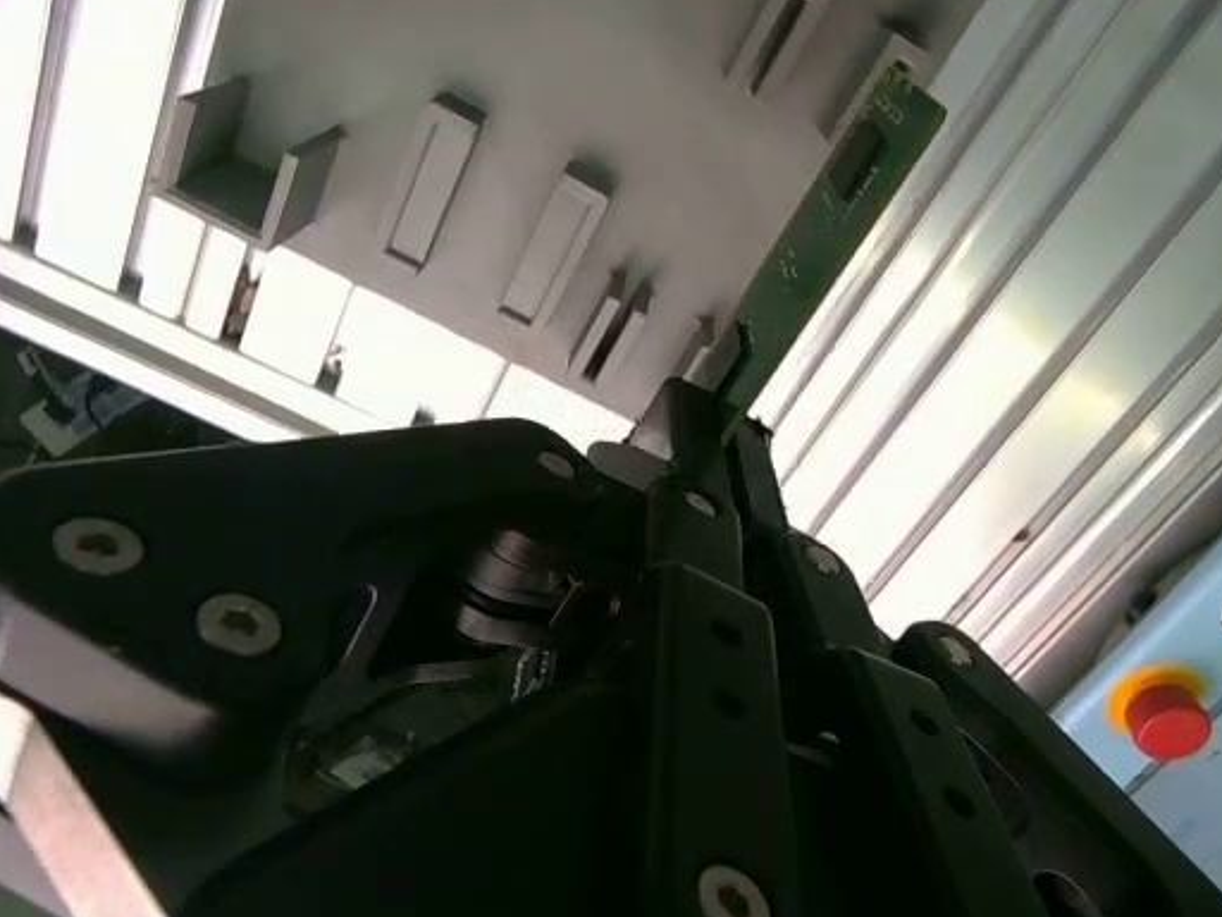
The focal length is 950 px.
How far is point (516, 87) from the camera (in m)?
0.302
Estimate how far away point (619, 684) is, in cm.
8.9
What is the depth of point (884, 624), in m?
0.416
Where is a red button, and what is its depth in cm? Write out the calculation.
Pixel: (1165, 719)
Opposite edges: (1147, 691), (1189, 755)
Span in pixels = sqrt((1189 - 1147)**2 + (755 - 691)**2) = 77 px
Actual span ~ 3.0 cm
Distance = focal length * actual span / span in pixels = 950 * 3.0 / 77 = 37.0 cm
